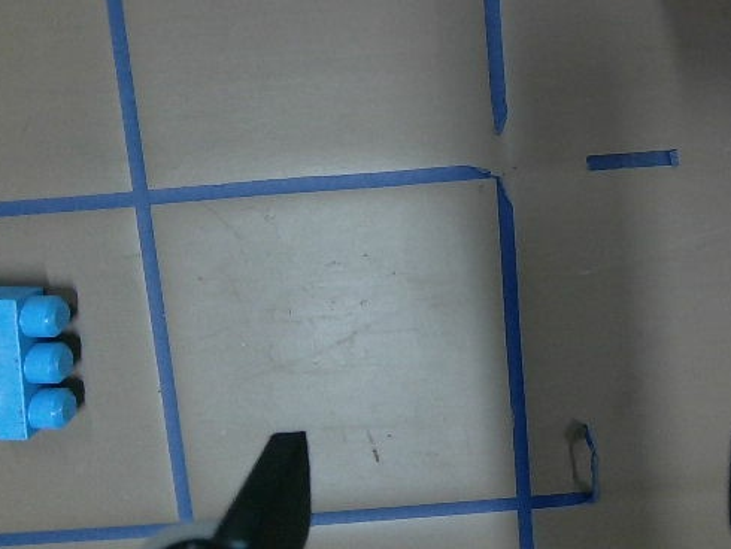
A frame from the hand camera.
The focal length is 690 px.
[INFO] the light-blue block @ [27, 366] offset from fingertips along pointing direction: 27.4 cm
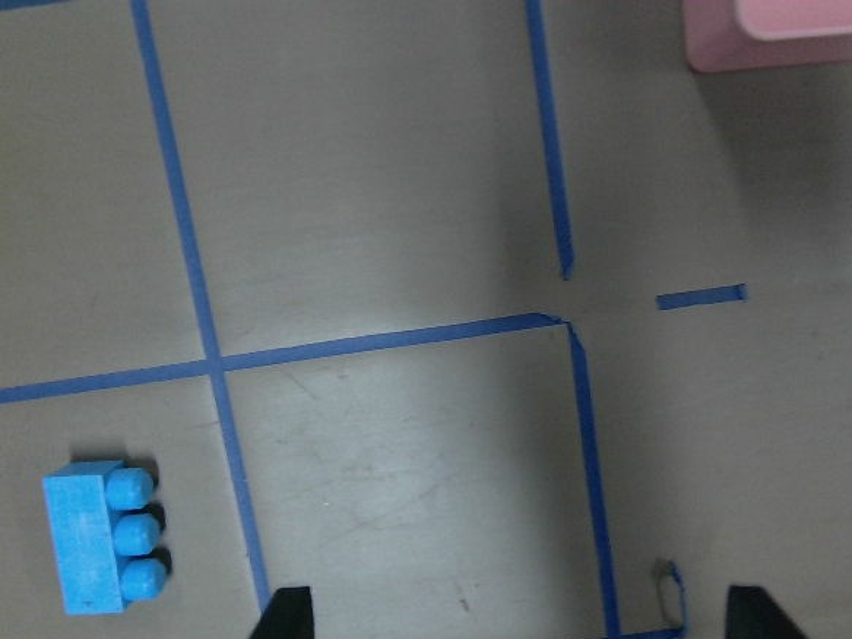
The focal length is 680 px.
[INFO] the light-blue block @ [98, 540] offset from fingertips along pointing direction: 26.1 cm
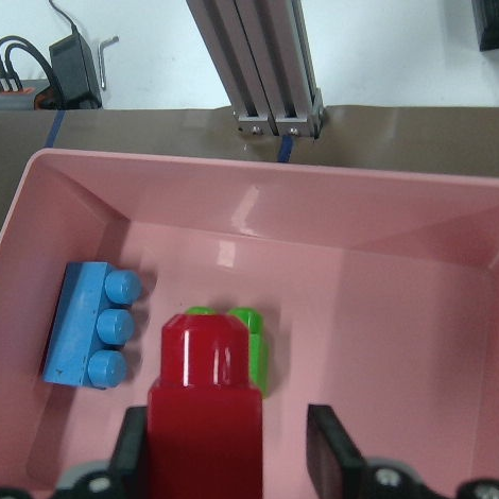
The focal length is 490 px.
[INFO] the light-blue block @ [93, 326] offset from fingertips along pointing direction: 21.1 cm
